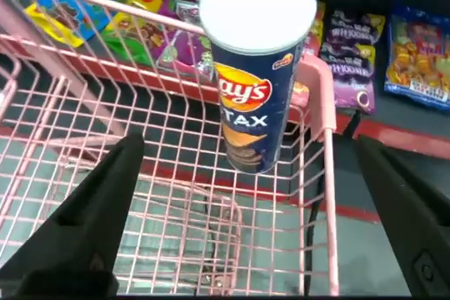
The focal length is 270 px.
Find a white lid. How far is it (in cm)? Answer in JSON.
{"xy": [252, 26], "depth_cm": 15.7}
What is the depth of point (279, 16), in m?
0.16
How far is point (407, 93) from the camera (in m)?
0.50
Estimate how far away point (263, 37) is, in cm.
15.6
